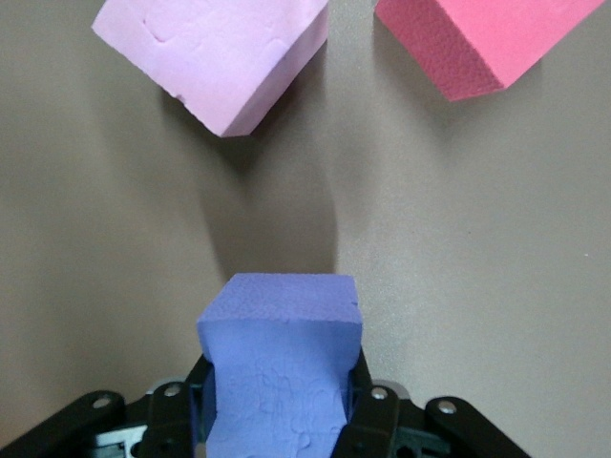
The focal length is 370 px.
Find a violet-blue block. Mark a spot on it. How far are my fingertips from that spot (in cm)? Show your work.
Where the fingertips would meet: at (285, 372), depth ≈ 16.4 cm
Violet-blue block: at (279, 333), depth ≈ 12.9 cm
Forward = object depth - fingertip depth = 12.9 - 16.4 = -3.5 cm
Right of the fingertips ≈ 0.0 cm
Down from the fingertips ≈ -2.7 cm
Straight-line distance = sqrt(forward^2 + right^2 + down^2) = sqrt((-3.5)^2 + 0.0^2 + (-2.7)^2) = 4.4 cm
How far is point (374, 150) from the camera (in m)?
0.198
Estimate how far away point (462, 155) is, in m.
0.197
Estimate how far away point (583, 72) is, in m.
0.183
